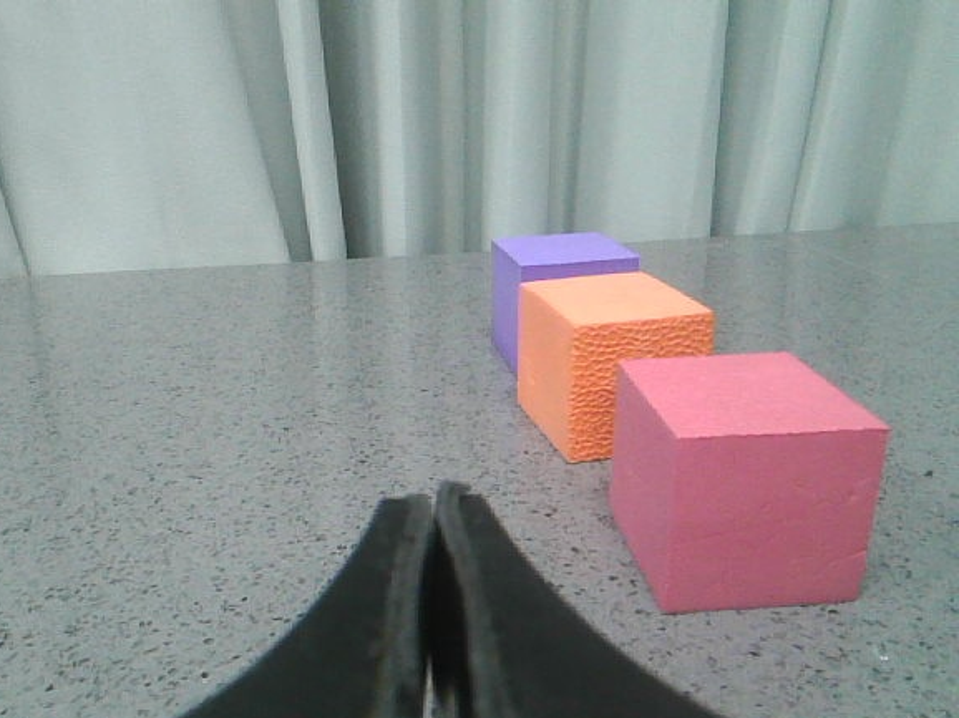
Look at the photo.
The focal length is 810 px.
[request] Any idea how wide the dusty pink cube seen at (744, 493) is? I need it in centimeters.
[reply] 9
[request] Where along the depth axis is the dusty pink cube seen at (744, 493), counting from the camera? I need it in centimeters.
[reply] 23
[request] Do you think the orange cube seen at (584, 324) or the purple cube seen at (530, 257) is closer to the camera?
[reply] orange cube
